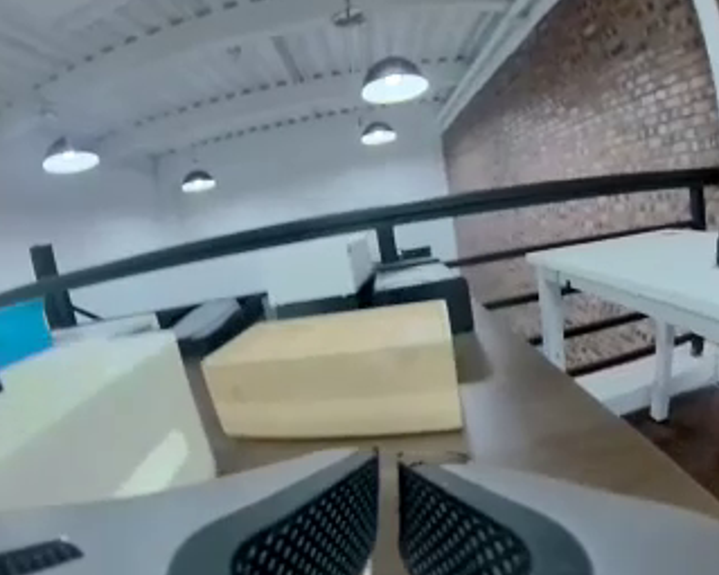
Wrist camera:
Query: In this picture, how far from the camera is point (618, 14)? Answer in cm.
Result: 132.0 centimetres.
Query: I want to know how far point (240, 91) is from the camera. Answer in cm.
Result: 404.8 centimetres.
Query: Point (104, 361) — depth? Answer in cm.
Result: 18.2 centimetres.
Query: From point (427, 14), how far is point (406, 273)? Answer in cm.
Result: 363.2 centimetres.
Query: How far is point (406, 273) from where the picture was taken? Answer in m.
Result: 0.607 metres.
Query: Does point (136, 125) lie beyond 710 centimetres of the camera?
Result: No.
